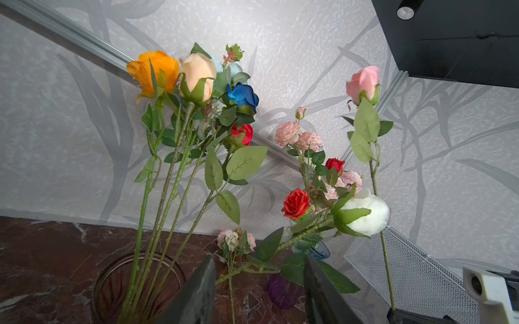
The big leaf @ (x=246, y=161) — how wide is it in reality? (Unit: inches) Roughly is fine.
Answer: approx. 2 in
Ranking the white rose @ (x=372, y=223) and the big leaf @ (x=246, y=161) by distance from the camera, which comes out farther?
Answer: the big leaf
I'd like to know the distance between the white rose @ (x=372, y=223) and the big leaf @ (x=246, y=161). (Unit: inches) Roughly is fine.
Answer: approx. 7 in
